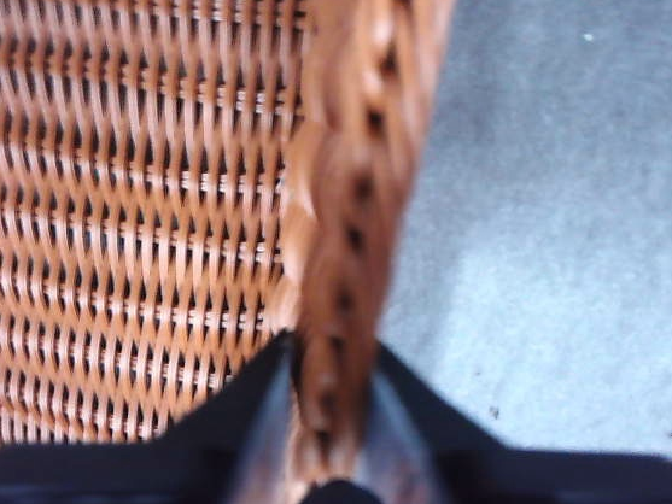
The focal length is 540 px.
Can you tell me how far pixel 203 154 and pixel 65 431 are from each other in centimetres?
11.9

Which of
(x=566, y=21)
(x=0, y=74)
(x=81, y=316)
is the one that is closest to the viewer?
(x=566, y=21)

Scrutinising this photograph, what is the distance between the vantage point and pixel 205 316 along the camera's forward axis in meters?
0.179

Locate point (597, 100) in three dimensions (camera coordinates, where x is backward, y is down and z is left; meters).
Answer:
(-0.146, -0.041, -0.070)

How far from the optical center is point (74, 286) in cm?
18.2

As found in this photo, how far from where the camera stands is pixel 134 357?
0.188 m

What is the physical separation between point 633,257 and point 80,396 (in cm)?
18.9

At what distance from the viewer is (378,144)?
3.74 inches

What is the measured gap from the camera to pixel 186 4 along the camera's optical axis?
146mm

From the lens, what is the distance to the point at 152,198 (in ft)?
0.553

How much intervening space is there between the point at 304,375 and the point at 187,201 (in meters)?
0.083

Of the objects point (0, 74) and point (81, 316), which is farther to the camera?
point (81, 316)

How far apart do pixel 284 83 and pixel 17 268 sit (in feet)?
0.368

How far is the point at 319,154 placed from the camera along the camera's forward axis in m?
0.099

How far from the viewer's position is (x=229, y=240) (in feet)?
0.556

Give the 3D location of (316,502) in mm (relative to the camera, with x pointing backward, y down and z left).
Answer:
(-102, 46, 4)

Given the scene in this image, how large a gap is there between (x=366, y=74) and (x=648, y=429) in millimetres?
156

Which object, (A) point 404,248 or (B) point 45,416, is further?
(B) point 45,416

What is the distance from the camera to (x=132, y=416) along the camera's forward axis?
19.4 centimetres

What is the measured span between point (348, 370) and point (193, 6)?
0.352ft

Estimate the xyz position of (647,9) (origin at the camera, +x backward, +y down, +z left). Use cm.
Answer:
(-13.7, -6.2, -7.9)

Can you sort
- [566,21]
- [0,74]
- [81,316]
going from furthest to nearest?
[81,316], [0,74], [566,21]
